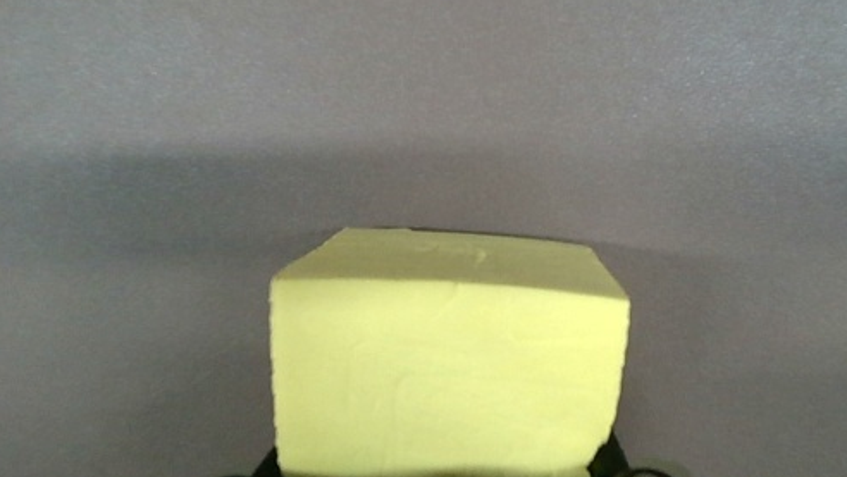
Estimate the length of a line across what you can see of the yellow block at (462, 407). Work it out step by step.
Actual size: about 5.9 cm
Opposite edges: (276, 407), (615, 407)
Size in the image = 615 - 276 = 339 px
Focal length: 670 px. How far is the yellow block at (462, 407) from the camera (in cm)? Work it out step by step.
Distance from the camera = focal length * actual size / size in the image = 670 * 5.9 / 339 = 11.7 cm
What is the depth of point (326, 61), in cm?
17.5
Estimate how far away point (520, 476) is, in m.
0.117
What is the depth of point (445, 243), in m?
0.157
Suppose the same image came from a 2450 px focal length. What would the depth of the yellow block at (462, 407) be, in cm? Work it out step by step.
Distance from the camera = focal length * actual size / size in the image = 2450 * 5.9 / 339 = 42.6 cm
